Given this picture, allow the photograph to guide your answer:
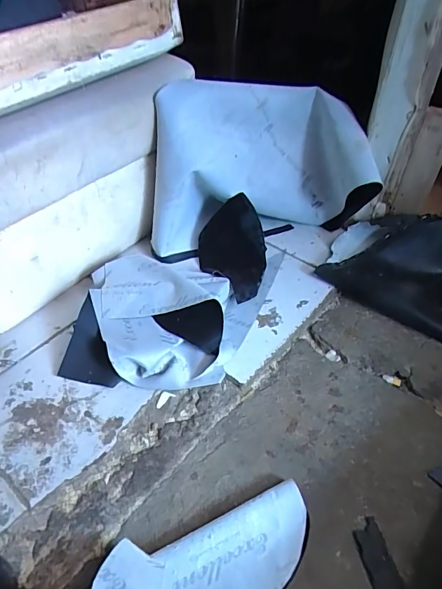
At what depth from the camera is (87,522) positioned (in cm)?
48.7

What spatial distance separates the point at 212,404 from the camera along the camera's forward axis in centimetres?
60.1

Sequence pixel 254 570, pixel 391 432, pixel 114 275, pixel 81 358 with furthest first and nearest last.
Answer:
pixel 114 275
pixel 81 358
pixel 391 432
pixel 254 570

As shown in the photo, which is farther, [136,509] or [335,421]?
[335,421]

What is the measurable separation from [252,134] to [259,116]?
0.04m

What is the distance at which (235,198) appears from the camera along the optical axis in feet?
2.55

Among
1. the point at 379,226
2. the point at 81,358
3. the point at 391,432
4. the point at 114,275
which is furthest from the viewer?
the point at 379,226

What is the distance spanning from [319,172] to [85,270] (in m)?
0.49

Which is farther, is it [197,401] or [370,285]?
[370,285]

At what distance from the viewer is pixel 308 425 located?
573 mm

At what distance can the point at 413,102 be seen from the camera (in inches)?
26.18

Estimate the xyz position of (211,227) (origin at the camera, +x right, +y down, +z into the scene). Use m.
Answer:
(-0.019, -0.131, 0.804)

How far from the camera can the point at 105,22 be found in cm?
59.2

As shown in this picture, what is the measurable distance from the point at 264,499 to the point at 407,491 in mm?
179

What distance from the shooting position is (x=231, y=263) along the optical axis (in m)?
0.79

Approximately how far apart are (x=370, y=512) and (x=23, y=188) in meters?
0.62

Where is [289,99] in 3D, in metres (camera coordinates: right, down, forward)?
(0.127, -0.364, 0.765)

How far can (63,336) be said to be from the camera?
669 mm

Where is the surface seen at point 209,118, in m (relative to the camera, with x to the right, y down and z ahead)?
(-0.020, -0.304, 0.711)

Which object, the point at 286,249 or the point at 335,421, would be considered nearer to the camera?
the point at 335,421

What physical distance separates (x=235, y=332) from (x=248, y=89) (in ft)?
1.42

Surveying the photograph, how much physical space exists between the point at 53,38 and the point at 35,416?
505mm

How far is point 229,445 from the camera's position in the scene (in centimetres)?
55.8
